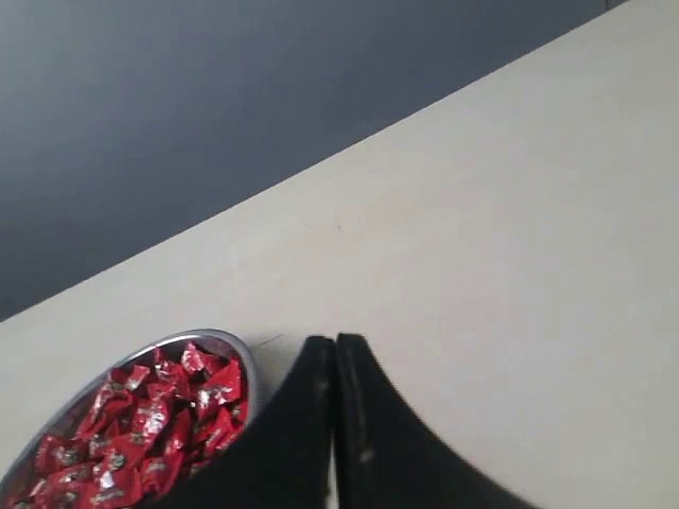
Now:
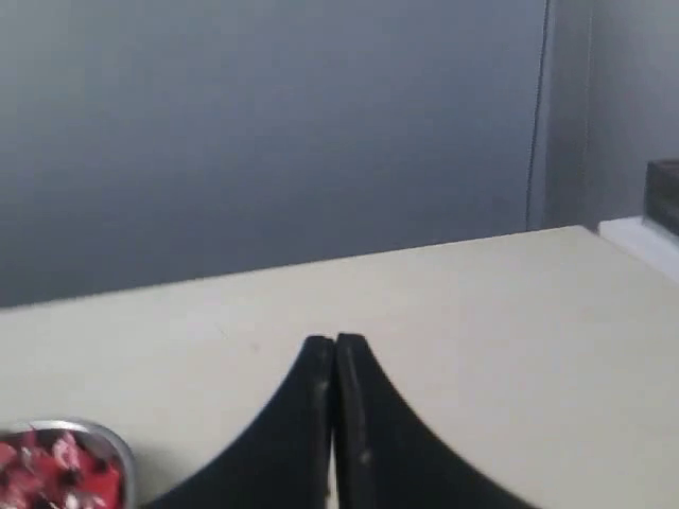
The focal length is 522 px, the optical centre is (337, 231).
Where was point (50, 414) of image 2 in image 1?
[172, 331]
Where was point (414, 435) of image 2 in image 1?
on the gripper
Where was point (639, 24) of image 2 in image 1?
out of view
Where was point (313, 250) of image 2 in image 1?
[373, 122]
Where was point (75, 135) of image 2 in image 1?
[108, 77]
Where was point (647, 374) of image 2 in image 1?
out of view
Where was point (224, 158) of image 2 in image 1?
[254, 53]
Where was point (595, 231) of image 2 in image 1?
out of view
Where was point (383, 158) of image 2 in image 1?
out of view
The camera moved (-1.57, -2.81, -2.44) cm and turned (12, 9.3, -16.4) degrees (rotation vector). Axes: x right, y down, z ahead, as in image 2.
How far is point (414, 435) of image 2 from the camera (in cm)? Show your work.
Same point in image 1: it moves with the camera, so can't triangulate
Estimated depth ≈ 7.6 cm
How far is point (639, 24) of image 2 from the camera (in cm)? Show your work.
Same point in image 1: out of view, so can't triangulate
Estimated depth ≈ 75.7 cm
